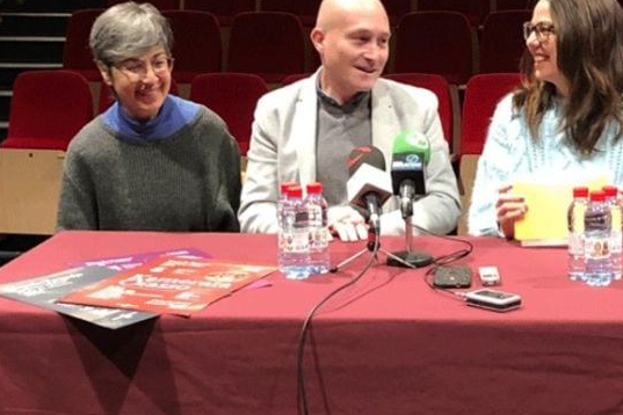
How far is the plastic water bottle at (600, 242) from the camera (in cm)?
227.3
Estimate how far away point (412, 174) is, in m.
2.248
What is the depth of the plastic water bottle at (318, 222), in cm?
237.1
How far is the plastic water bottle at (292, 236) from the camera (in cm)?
234.0
